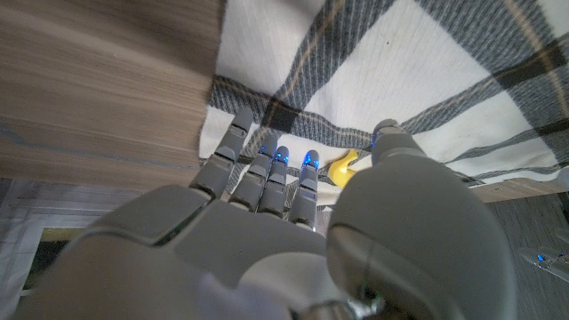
How much farther off is point x=437, y=90 than point x=84, y=43?
1: 4 cm
2: 13 cm
3: 8 cm
4: 6 cm
Answer: 1
What depth does the camera see point x=325, y=96 at?
1: 32 cm
2: 20 cm
3: 12 cm
Answer: 2
Less than 9 cm from the camera: is that where point x=460, y=108 is?
1: Yes
2: No
Answer: 2
At what distance from the camera does point x=53, y=49 appear?
1: 16 cm
2: 22 cm
Answer: 1
Distance of point x=63, y=45 from the lens?
1: 15 cm
2: 30 cm
Answer: 1
